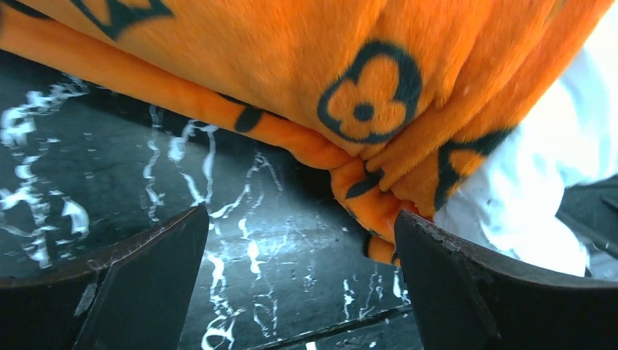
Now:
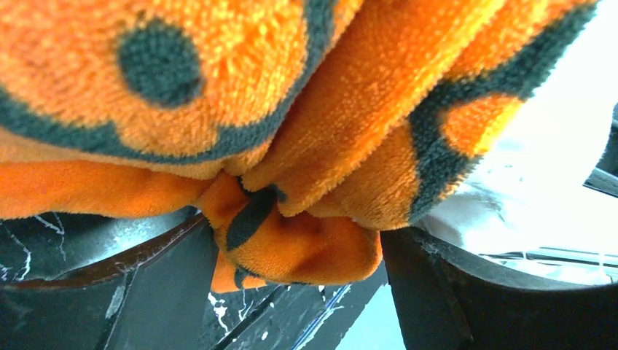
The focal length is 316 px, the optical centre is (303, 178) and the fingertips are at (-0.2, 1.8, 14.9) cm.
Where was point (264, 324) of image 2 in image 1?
[376, 334]
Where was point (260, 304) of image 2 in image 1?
[378, 314]
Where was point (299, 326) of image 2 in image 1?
out of view
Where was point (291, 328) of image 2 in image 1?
out of view
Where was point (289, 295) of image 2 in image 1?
[403, 323]
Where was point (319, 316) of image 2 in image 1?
out of view
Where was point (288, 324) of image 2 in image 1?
[394, 348]
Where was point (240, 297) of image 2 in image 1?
[365, 297]
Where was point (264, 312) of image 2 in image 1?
[379, 323]
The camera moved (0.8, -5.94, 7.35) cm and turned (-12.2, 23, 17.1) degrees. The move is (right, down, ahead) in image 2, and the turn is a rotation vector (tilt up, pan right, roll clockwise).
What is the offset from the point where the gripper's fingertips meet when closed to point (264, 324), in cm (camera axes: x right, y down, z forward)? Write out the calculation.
Match in image 1: (376, 334)
Lens distortion: small
With the camera's turn undone = (376, 334) rotated by (12.2, -23, -17.1) degrees = (277, 247)
Parallax in y = 247 - 324 = -77 px
Pixels from centre = 247 - 178 = 69 px
Depth = (focal length × move down - pixels from centre × move ahead) / parallax = (316 × (-5.94) - 69 × 7.35) / (-77) = (-1877.04 - 507.15) / (-77) = -2384.19 / (-77) = 31.0 cm
Right of the camera = (x - centre x) × depth / focal length = (264 - 303) × 31.0 / 316 = -3.8 cm
Down from the camera = (y - centre y) × depth / focal length = (324 - 178) × 31.0 / 316 = 14.3 cm
Offset = (right, down, depth) - fingertips = (-3.8, 14.3, 31.0) - (-0.2, 1.8, 14.9) = (-3.6, 12.5, 16.1) cm
Between the fingers? no
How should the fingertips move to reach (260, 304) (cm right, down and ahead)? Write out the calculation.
Match in image 1: (378, 314)
Lens distortion: small
With the camera's turn undone = (378, 314) rotated by (12.2, -23, -17.1) degrees = (274, 230)
Parallax in y = 230 - 304 = -74 px
Pixels from centre = 230 - 178 = 52 px
Depth = (focal length × move down - pixels from centre × move ahead) / parallax = (316 × (-5.94) - 52 × 7.35) / (-74) = (-1877.04 - 382.2) / (-74) = -2259.24 / (-74) = 30.5 cm
Right of the camera = (x - centre x) × depth / focal length = (260 - 303) × 30.5 / 316 = -4.2 cm
Down from the camera = (y - centre y) × depth / focal length = (304 - 178) × 30.5 / 316 = 12.2 cm
Offset = (right, down, depth) - fingertips = (-4.2, 12.2, 30.5) - (-0.2, 1.8, 14.9) = (-4.0, 10.4, 15.6) cm
Between the fingers? no
